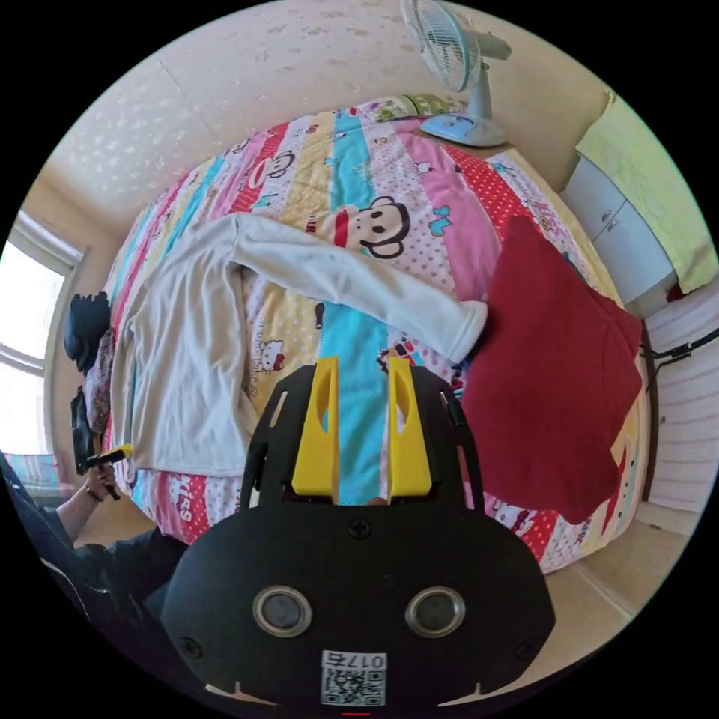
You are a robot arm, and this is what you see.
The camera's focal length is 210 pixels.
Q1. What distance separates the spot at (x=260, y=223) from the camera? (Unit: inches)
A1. 15.1 inches

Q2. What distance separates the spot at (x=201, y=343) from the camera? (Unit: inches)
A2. 14.3 inches

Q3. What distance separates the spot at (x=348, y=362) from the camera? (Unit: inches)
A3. 12.3 inches

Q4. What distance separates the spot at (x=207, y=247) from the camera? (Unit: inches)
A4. 17.0 inches

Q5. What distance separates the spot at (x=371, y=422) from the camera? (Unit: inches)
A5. 11.6 inches

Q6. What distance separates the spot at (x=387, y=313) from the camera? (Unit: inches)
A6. 12.1 inches

